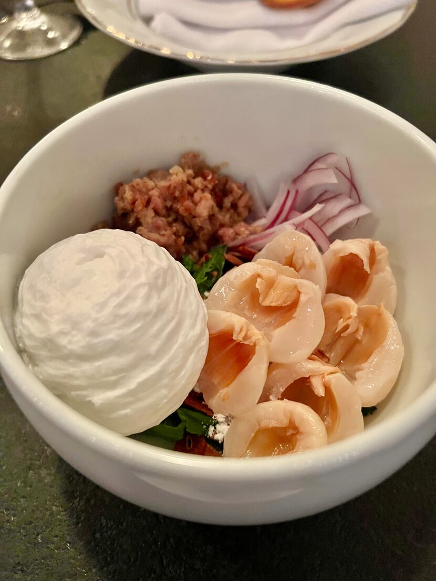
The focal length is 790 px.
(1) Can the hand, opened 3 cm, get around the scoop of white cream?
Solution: nope
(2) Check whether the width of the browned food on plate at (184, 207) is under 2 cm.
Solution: nope
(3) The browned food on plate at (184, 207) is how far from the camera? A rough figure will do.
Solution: 29 cm
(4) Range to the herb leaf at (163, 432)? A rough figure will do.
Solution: 24 cm
